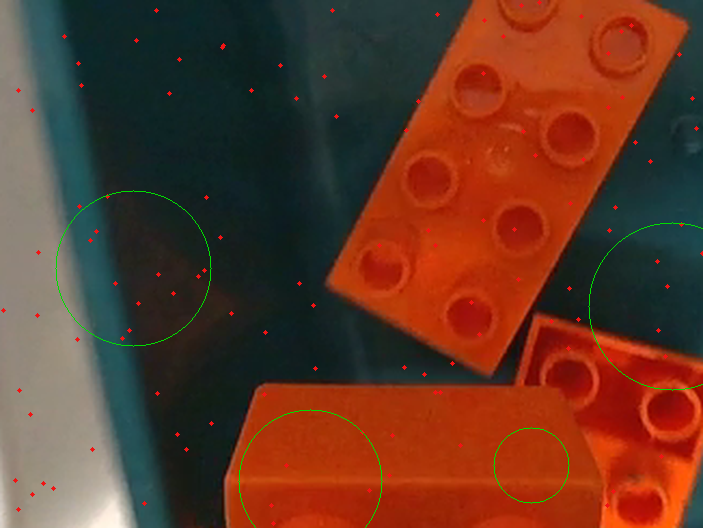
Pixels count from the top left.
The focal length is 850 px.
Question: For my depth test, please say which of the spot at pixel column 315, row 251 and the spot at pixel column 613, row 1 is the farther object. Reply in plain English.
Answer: The spot at pixel column 315, row 251 is the farther one.

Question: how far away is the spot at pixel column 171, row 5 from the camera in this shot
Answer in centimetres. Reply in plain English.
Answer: 12.7cm or so.

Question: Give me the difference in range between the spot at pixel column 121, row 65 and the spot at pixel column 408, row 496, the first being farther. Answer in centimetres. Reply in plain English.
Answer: Around 4.5cm, I think.

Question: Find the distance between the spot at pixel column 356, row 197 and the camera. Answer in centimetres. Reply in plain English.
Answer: Estimated at 15.7cm.

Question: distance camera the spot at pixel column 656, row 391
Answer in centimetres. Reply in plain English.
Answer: Its depth is about 13.1cm.

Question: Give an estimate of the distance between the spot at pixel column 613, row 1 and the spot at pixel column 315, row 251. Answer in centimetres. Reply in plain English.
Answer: About 6.6cm.

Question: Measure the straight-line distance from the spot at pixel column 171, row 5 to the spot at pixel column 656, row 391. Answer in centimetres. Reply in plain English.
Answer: I get 9.5cm.

